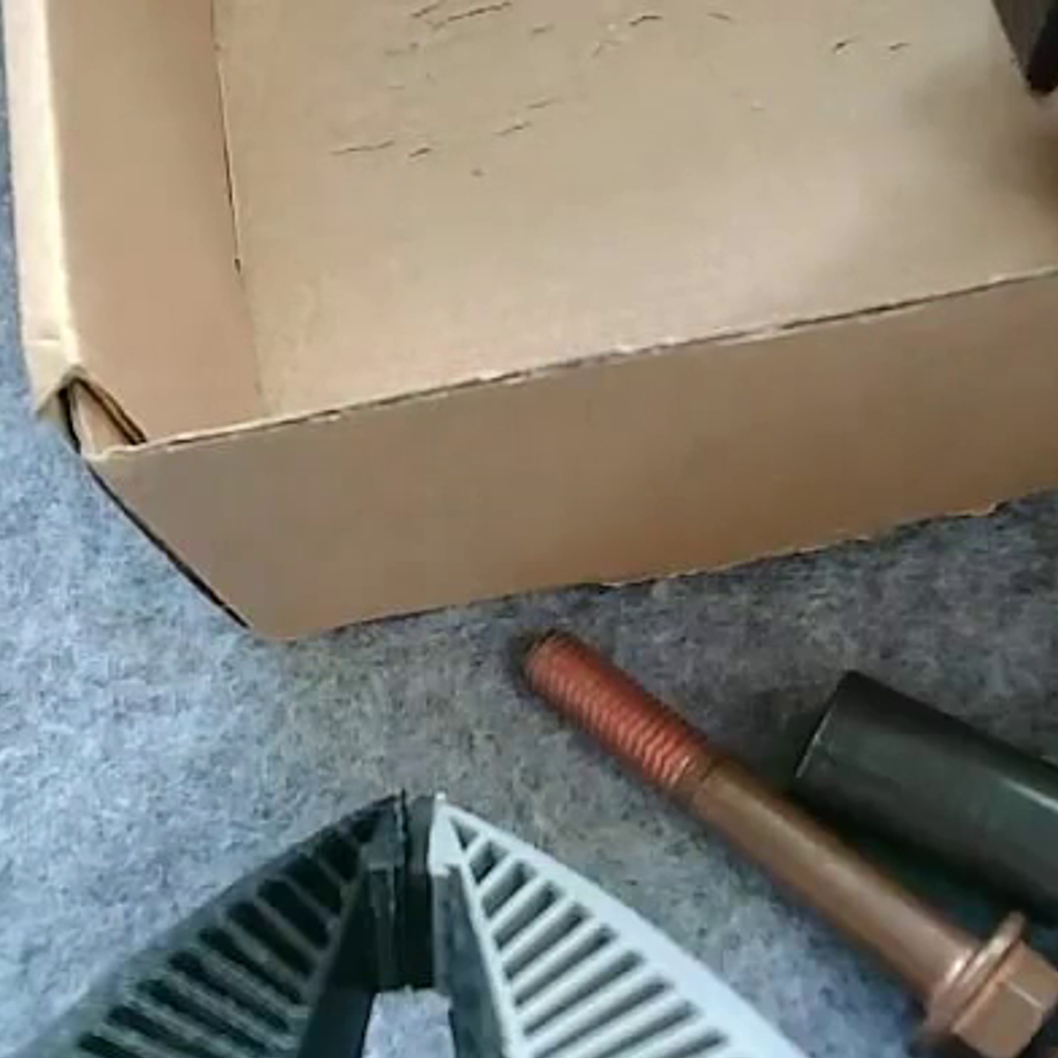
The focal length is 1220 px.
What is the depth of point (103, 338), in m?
0.110
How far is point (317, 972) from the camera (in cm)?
10.2
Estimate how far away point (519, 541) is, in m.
0.137
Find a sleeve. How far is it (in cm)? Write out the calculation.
Pixel: (956, 789)
Edge pixels: (932, 854), (989, 735)
Size in the image = sqrt((989 - 932)^2 + (854 - 735)^2) = 132 px
Actual size ≈ 1.5 cm
Distance = focal length * actual size / size in the image = 1220 * 1.5 / 132 = 13.9 cm
